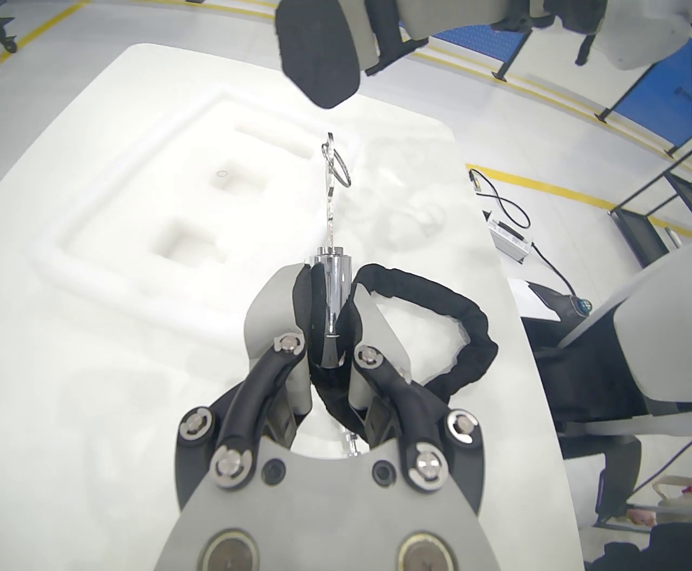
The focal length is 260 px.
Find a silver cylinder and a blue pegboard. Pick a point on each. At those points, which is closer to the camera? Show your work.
Silver cylinder: pixel (335, 262), depth ≈ 10.9 cm
Blue pegboard: pixel (479, 38), depth ≈ 222.2 cm
Comparison: 10.9 < 222.2
Closer: silver cylinder
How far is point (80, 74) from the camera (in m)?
1.251
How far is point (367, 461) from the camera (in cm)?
6.0
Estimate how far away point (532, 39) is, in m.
2.241
